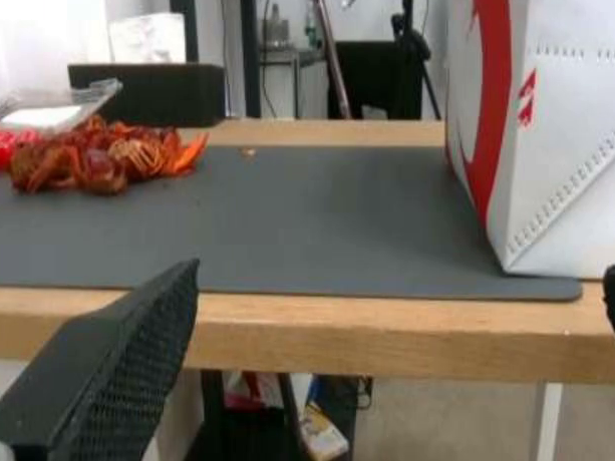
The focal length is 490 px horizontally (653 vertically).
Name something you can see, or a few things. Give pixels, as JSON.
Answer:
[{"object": "clear tray", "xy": [51, 106]}]

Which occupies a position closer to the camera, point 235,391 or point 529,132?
point 529,132

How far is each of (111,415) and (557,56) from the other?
9.64 inches

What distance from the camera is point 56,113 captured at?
27.28 inches

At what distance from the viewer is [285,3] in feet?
9.29

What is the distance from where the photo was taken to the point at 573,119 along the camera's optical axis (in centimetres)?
24.8

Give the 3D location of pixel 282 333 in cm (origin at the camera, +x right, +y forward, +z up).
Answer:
(-1.2, 24.4, -3.9)

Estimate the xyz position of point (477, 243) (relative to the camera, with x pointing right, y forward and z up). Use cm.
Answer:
(11.4, 31.5, -0.6)

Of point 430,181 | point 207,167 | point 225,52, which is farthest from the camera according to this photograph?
point 225,52

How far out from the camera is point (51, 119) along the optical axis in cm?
67.7

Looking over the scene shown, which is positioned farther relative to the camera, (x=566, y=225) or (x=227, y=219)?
(x=227, y=219)

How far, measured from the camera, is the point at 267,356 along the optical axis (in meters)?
0.25

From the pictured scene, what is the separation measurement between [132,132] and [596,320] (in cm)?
55.0

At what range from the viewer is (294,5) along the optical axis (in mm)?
2826

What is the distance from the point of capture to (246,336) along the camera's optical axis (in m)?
0.25

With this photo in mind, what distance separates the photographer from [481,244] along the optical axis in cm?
31.4

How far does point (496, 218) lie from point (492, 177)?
0.074 feet

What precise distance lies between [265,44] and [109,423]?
200.4cm
